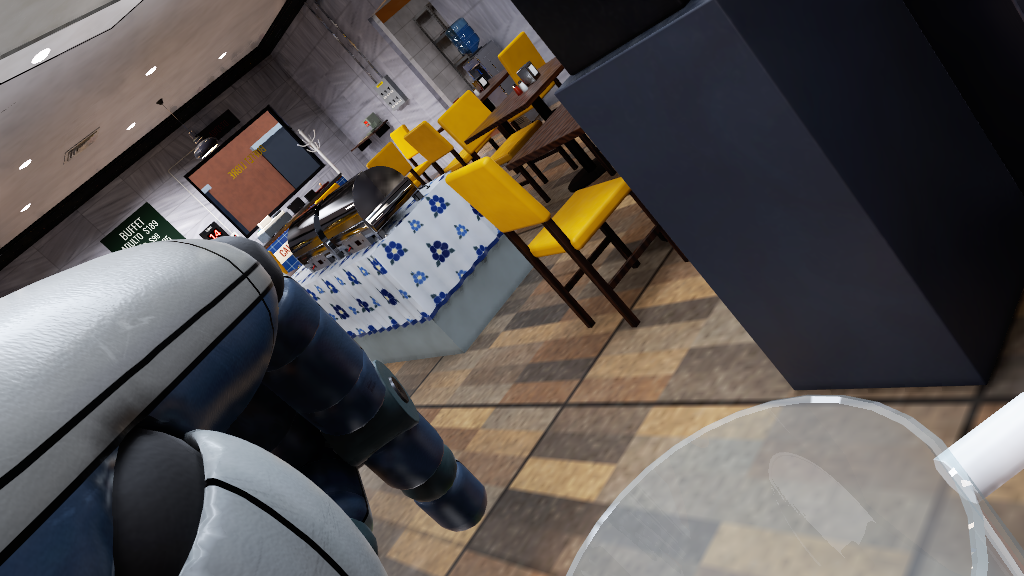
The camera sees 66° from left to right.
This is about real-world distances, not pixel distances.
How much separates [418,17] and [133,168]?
4.42 m

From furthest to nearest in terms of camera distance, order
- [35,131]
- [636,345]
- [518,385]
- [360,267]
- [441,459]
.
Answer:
[35,131] → [360,267] → [518,385] → [636,345] → [441,459]

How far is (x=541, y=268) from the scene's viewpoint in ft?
11.29

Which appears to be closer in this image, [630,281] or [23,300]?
[23,300]

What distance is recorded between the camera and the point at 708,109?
1.68m

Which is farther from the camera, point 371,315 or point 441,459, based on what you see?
point 371,315

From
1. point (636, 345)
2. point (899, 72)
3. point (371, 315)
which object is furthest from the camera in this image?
point (371, 315)

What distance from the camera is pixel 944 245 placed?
5.839ft

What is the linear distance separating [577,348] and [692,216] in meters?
1.60

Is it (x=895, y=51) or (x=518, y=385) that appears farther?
(x=518, y=385)

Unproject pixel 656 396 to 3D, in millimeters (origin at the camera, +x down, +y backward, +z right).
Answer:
(380, -2738, 506)

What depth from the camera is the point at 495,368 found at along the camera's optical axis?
13.080 ft

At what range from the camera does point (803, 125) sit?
1.57 meters

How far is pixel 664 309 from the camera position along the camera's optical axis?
10.472 feet

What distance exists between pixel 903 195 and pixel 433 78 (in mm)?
10035

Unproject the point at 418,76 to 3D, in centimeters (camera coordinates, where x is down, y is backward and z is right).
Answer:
(-270.2, -999.8, -119.5)

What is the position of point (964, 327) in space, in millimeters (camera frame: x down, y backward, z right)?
(90, -1778, 1028)

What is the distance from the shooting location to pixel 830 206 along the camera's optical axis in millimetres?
1683

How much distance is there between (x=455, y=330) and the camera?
4.48 m

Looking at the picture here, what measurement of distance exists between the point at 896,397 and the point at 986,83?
2.610ft

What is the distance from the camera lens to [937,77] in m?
1.86

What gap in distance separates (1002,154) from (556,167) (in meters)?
4.54

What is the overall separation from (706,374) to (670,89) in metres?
1.21
